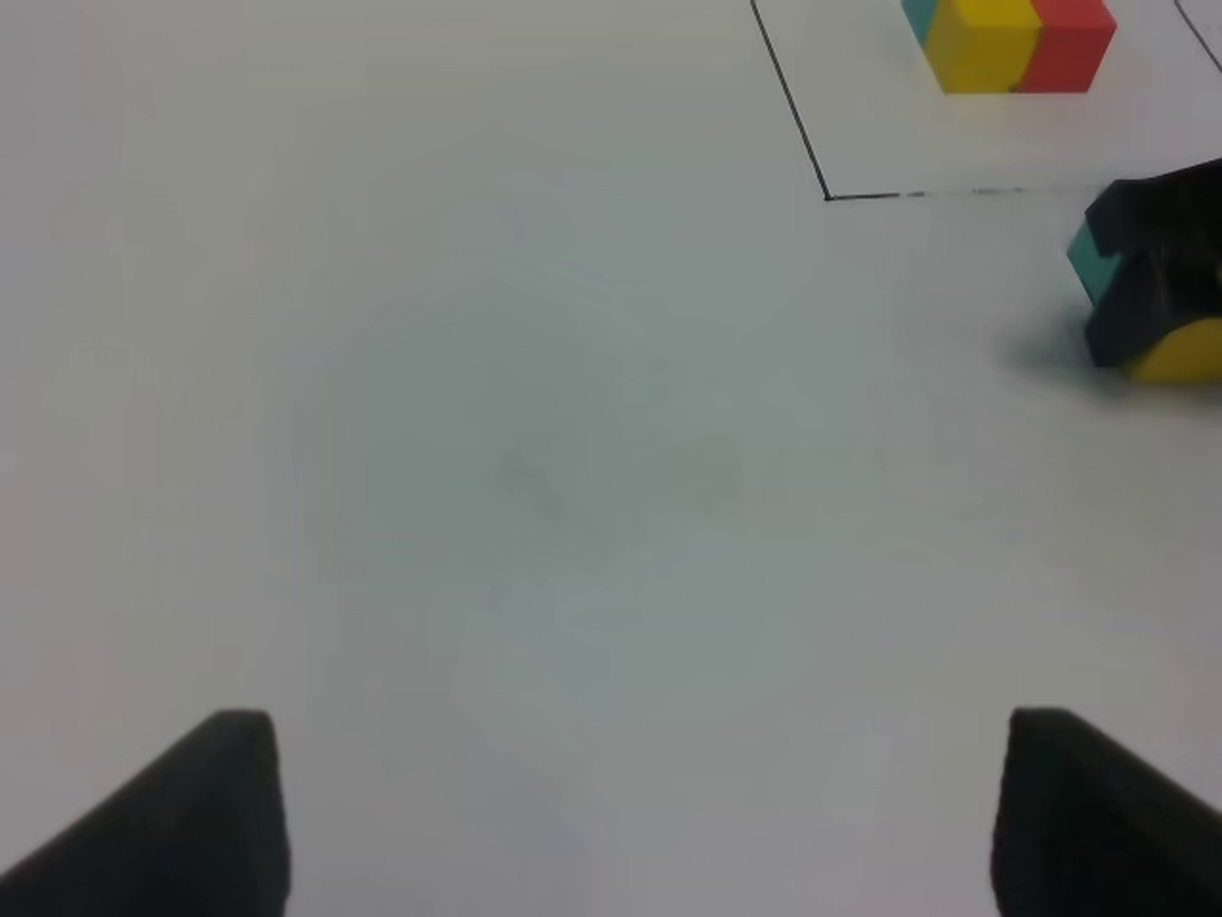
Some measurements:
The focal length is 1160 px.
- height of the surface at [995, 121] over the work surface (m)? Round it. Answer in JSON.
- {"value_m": 0.00}
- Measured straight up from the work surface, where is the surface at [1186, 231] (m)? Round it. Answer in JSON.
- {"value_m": 0.07}
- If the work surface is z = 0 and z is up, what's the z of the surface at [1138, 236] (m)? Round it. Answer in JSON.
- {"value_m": 0.07}
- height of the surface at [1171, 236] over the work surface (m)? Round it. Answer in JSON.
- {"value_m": 0.07}
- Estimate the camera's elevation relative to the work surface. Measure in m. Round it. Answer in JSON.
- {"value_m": 0.34}
